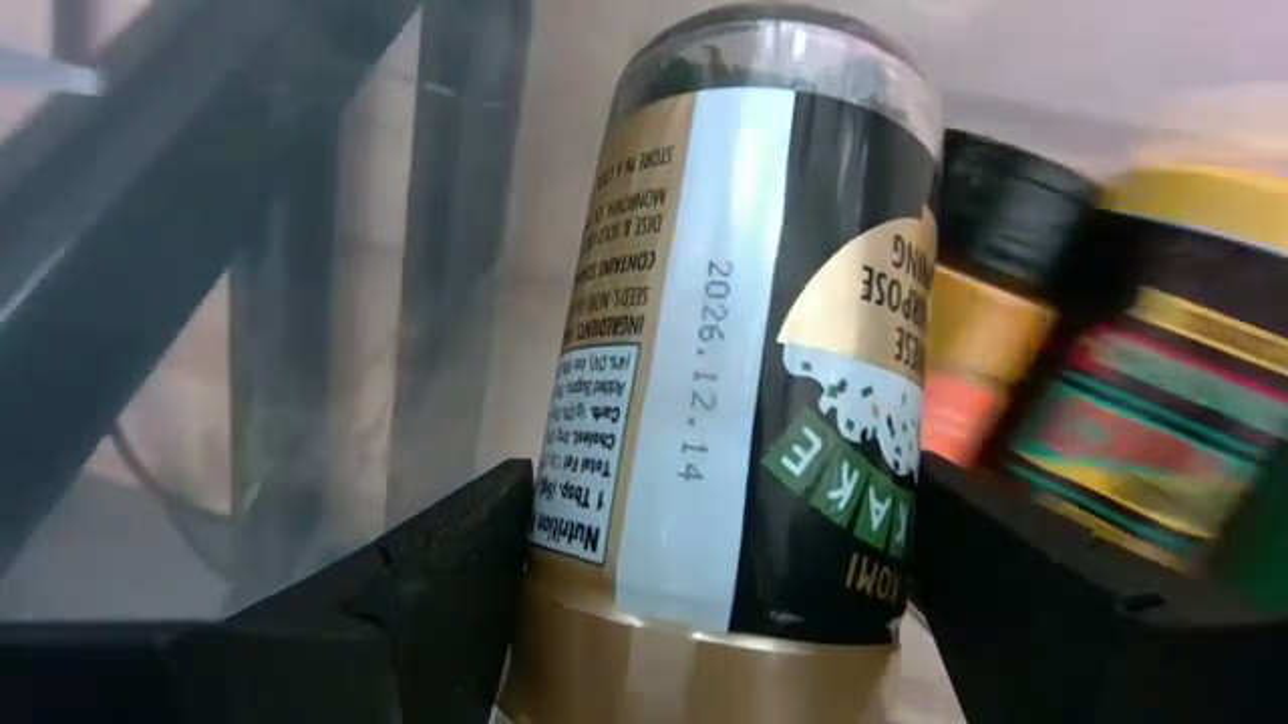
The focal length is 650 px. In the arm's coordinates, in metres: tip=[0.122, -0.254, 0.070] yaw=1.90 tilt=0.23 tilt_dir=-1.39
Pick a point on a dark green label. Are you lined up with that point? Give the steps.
Dark green label: pixel (846, 487)
Where the gripper would land: (709, 481)
Gap right in the image ≈ 0.019 m
Gap up in the image ≈ 0.013 m
Image right, in the arm's axes = (cos(yaw), sin(yaw)) = (cos(1.90), sin(1.90)) = (-0.323, 0.946)
Image up, in the arm's axes = (-sin(yaw), cos(yaw)) = (-0.946, -0.323)
Move = gap right × image right + gap up × image up = 0.019 × (-0.323, 0.946) + 0.013 × (-0.946, -0.323) = (-0.018, 0.014) m
New position = tip + move = (0.122, -0.254) + (-0.018, 0.014) = (0.104, -0.240) m
Distance to move = √((-0.018)² + 0.014²) = 0.023 m
Lined up (within 0.02 m)? 0.023 ≥ 0.02, so no
